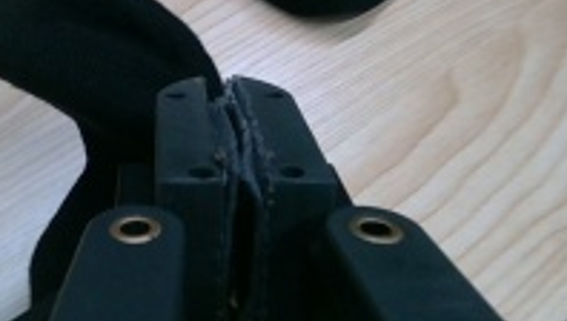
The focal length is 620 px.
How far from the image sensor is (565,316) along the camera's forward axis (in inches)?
9.25

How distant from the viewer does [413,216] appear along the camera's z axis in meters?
0.24

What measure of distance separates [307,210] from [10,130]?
162 millimetres

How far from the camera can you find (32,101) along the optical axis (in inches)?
8.55

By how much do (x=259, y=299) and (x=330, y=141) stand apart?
0.16m

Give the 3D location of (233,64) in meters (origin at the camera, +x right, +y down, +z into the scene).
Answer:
(-0.021, -0.039, 0.253)

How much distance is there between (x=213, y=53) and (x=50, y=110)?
0.07 metres

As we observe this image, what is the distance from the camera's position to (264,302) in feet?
0.28

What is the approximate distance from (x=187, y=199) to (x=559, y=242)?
20.6 cm

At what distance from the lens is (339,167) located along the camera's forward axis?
0.787ft

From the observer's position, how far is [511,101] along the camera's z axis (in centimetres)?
28.3

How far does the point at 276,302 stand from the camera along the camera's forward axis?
0.09 metres

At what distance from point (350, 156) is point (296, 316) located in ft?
0.53

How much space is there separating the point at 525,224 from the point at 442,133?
0.04 meters

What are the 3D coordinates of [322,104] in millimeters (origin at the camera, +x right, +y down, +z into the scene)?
(14, -22, 254)

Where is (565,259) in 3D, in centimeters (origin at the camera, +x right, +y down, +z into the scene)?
(9.7, 3.4, 24.8)

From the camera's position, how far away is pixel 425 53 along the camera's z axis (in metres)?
0.28

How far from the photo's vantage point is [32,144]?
20.8 cm
